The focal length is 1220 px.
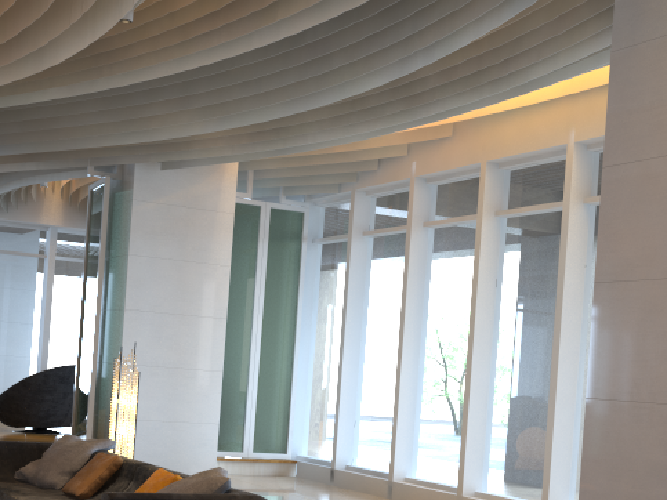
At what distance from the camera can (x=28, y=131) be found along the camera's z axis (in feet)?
44.8

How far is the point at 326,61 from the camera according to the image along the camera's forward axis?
32.4 feet

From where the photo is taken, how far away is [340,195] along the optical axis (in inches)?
595

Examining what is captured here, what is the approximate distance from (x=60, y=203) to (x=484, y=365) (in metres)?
11.0

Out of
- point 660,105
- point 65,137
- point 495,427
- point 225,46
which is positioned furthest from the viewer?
point 65,137

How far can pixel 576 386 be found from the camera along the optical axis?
10.8 m

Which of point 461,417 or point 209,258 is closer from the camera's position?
point 461,417

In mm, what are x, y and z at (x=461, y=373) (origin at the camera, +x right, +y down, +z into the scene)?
(1319, 1267, 12484)

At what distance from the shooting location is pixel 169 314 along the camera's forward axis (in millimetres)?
14245

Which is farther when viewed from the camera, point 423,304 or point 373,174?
point 373,174

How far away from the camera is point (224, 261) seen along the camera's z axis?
14.6m

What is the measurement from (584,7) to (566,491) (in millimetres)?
4576

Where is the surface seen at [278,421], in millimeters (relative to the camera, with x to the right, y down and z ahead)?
(-696, 2161, 15309)

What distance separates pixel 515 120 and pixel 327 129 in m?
1.79

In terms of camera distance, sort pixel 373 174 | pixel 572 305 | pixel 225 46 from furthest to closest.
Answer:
pixel 373 174, pixel 572 305, pixel 225 46

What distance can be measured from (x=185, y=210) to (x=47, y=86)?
3712 millimetres

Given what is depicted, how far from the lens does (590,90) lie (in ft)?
35.5

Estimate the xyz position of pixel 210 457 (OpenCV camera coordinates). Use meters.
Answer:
(-1.45, 2.45, 14.36)

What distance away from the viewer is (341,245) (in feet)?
50.0

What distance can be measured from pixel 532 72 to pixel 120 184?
6.92 m

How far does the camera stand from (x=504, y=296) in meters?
12.0

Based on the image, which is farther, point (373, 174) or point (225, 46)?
point (373, 174)

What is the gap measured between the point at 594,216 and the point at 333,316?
5.04 m
